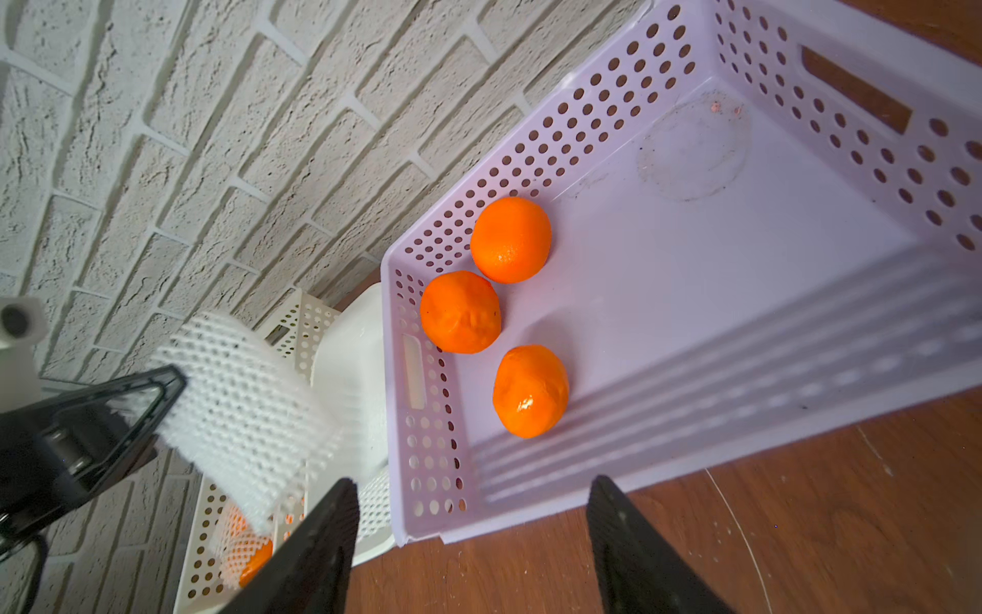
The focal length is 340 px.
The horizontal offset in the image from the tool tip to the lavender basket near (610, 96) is 4.2 inches right.
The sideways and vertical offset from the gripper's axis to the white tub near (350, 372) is 6.3 inches left and 7.3 inches down.
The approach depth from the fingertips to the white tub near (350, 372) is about 11.6 inches.
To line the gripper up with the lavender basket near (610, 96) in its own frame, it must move 4.0 inches up.
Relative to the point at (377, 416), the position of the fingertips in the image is lower.
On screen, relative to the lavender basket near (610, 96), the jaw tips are lower.
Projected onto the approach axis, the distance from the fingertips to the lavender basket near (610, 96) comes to 9.9 inches.
